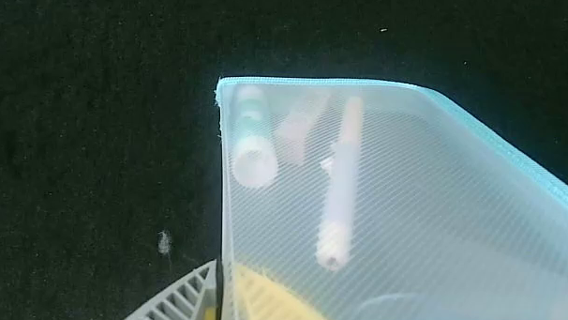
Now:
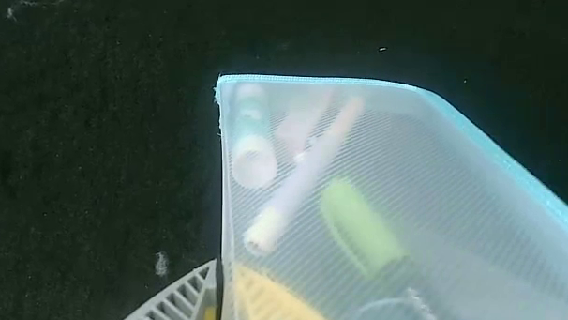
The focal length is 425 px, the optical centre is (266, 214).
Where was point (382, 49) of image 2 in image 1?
[383, 30]
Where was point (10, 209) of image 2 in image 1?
[16, 189]
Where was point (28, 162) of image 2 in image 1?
[32, 142]
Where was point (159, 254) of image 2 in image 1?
[162, 233]
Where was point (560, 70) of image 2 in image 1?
[560, 53]
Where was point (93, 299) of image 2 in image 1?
[98, 276]
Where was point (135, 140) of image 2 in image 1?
[137, 120]
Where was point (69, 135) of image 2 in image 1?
[72, 115]
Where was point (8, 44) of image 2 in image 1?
[10, 24]
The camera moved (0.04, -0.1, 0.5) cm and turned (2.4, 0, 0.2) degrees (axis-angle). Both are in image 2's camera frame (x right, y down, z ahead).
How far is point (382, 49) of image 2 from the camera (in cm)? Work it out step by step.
In image 1: (383, 30)
Lens distortion: small
With the camera's turn undone = (383, 30) rotated by (-2.4, 0, -0.2) degrees = (380, 50)
Disparity in x = 380 - 382 = -2 px, too small to triangulate
Depth by eye: about 25.8 cm
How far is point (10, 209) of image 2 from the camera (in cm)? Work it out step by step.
In image 1: (16, 189)
Lens distortion: small
With the camera's turn undone = (16, 189) rotated by (-2.4, 0, -0.2) degrees = (16, 208)
Disparity in x = 16 - 10 = 6 px, too small to triangulate
Depth by eye: about 23.9 cm
